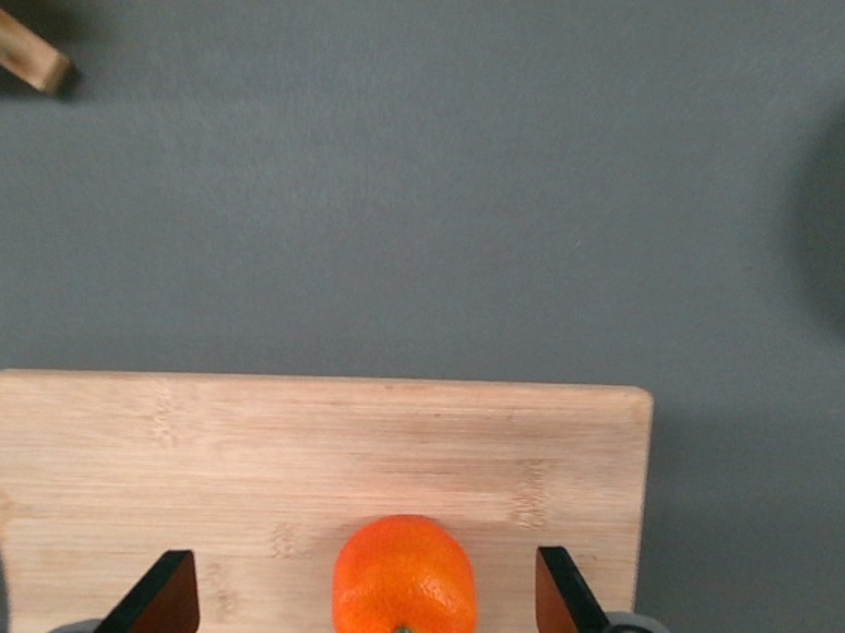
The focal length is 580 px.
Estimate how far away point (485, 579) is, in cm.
29.8
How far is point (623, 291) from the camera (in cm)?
28.8
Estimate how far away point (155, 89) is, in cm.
27.6
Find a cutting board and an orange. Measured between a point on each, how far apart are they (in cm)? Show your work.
Cutting board: pixel (116, 468), depth ≈ 29.2 cm
Orange: pixel (405, 600), depth ≈ 24.4 cm
Offset in the image plane ≈ 15.3 cm
Depth offset = 29.2 − 24.4 = 4.8 cm
Total distance = √(offset in the image plane² + depth offset²) = √(15.3² + 4.8²) = 16.0 cm
